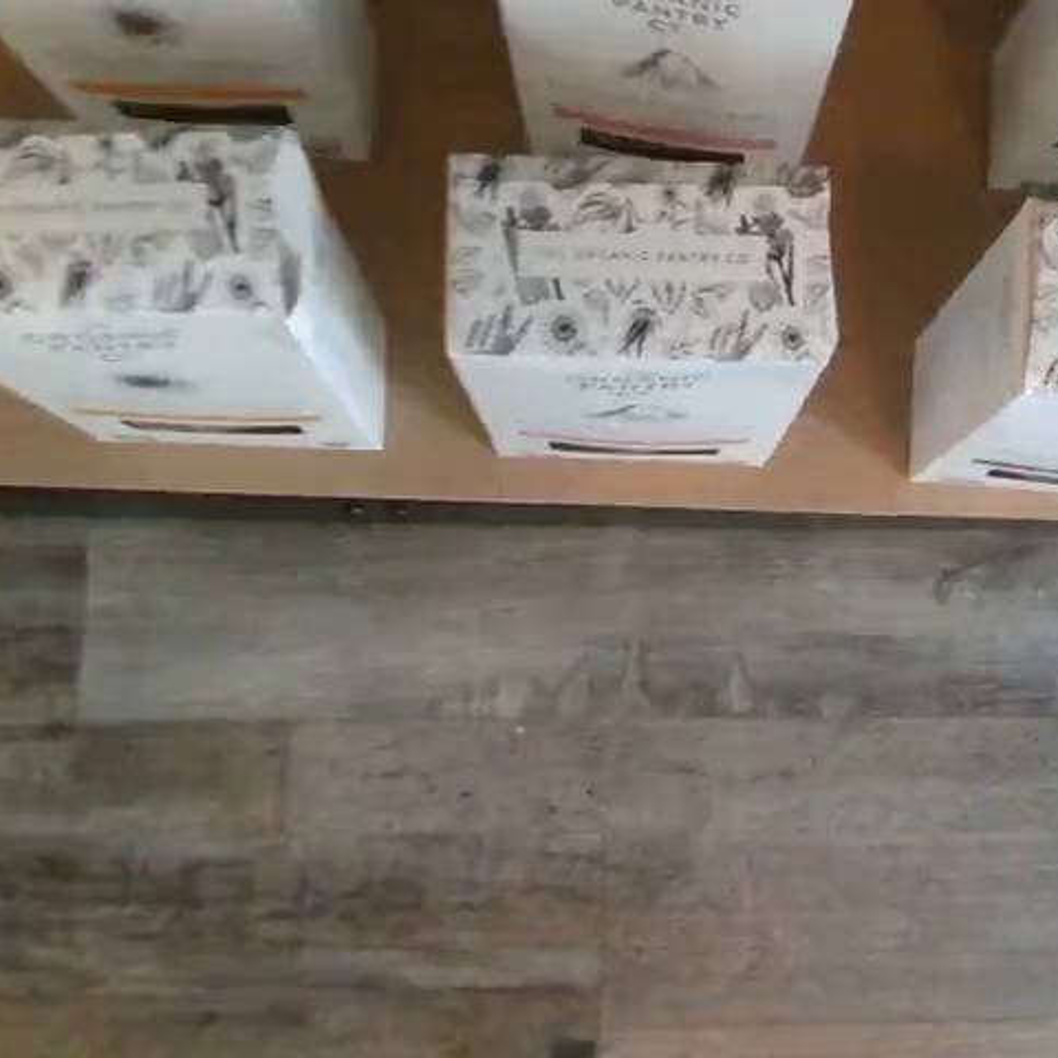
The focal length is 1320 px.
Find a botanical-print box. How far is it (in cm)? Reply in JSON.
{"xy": [644, 309], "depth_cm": 41.2}
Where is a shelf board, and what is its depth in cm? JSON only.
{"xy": [918, 214], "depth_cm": 61.3}
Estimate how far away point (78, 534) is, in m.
0.639
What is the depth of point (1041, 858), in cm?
64.8
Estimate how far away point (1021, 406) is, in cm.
43.4
